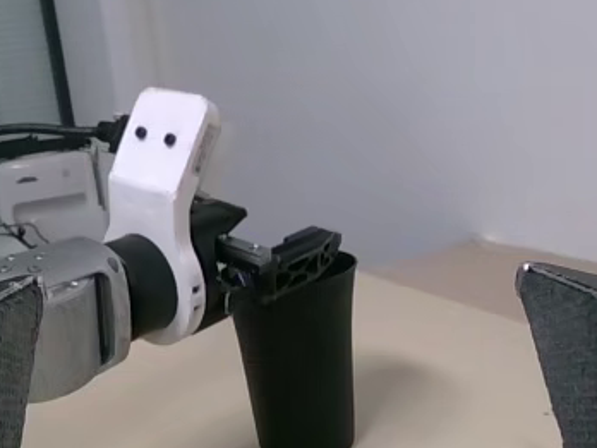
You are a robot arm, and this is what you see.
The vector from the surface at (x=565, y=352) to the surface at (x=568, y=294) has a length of 0.8 centimeters.
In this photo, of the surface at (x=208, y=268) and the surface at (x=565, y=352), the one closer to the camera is the surface at (x=565, y=352).
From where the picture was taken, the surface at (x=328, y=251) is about 37.5 centimeters away.
